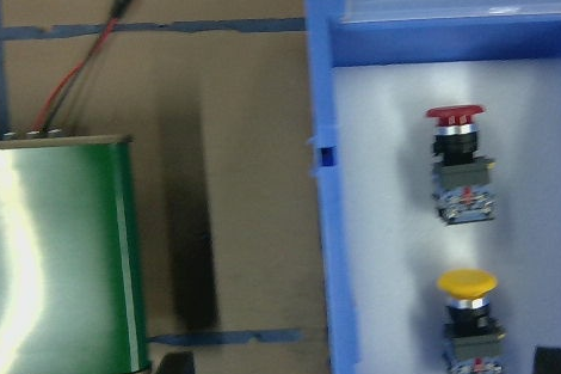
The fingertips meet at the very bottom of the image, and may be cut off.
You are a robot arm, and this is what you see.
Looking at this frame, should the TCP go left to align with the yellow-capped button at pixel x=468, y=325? no
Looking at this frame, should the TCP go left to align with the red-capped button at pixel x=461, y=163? no
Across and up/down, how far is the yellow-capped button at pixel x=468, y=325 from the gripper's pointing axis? right by 9.0 cm, then down by 8.0 cm
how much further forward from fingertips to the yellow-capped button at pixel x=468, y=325 21.7 cm
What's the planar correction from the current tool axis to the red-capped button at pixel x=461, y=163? right by 8.4 cm, then up by 3.3 cm
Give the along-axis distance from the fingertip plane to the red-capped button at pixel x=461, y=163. 22.3 cm
